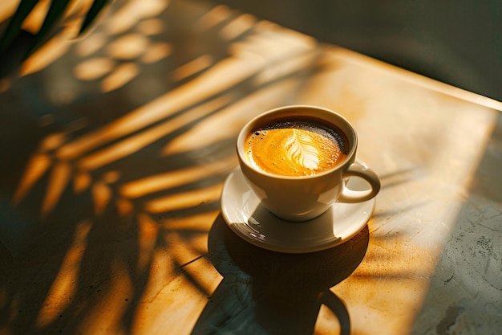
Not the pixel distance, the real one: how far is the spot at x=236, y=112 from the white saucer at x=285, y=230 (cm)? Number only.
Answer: 20.9
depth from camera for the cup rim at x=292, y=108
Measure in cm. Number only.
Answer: 73.9
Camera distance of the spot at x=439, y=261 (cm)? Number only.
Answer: 68.3
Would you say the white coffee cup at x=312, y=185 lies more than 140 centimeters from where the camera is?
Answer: no
